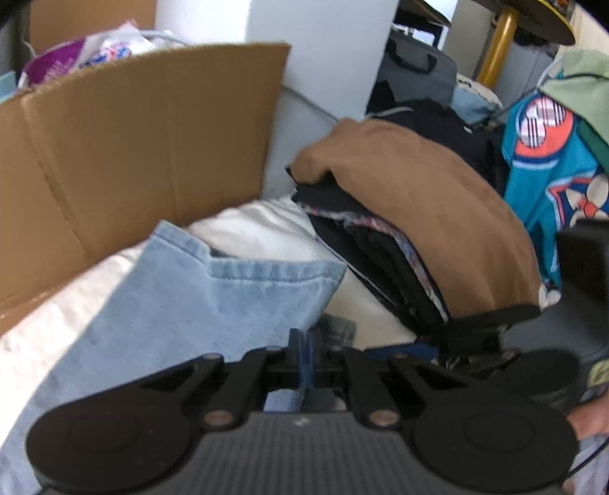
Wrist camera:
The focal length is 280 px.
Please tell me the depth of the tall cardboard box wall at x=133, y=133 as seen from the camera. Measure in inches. 7.3 inches from the camera.
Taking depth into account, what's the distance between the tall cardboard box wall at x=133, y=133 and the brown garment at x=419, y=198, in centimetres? It's about 24.2 centimetres.
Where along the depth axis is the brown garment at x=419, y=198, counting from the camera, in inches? It's 8.0 inches away.
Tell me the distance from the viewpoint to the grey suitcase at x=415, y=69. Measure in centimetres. 50.9 centimetres.
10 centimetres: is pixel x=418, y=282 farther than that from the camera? Yes
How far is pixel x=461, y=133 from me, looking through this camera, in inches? The camera is 17.1 inches from pixel x=461, y=133.
